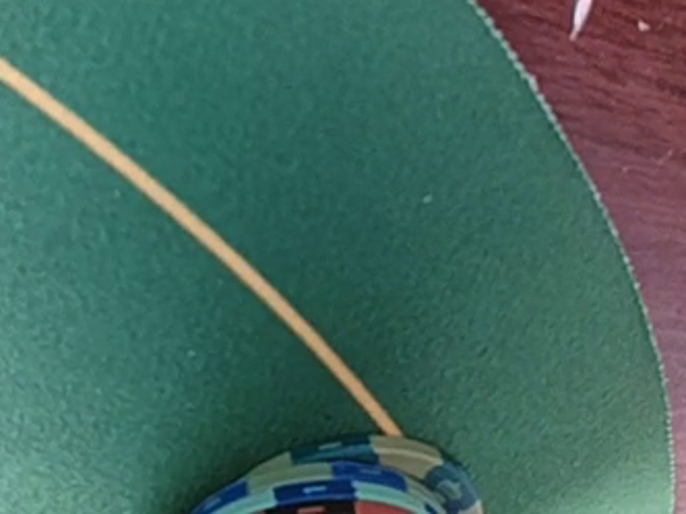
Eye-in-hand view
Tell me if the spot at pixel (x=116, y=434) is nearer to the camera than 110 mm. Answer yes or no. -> Yes.
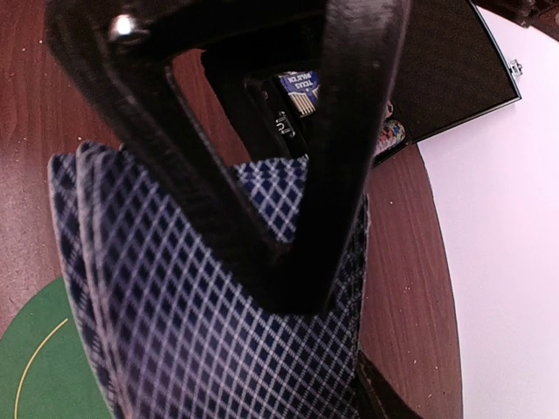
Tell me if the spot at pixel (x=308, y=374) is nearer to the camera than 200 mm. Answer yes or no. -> Yes.
